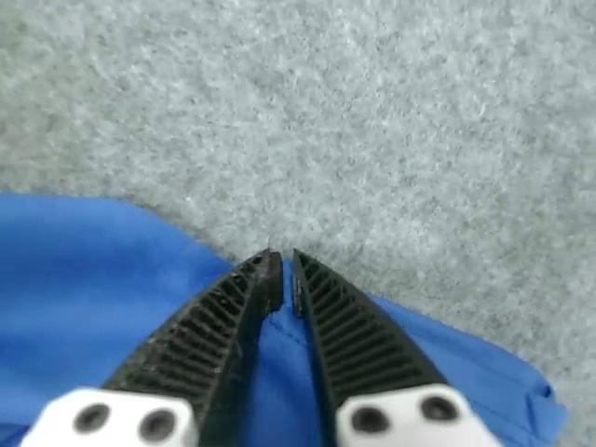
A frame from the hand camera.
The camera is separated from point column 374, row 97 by 12.7 centimetres.
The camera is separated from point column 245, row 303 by 10.9 centimetres.
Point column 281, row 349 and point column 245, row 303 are 2.5 centimetres apart.
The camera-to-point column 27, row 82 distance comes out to 11.7 centimetres.
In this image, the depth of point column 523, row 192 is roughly 13.5 centimetres.
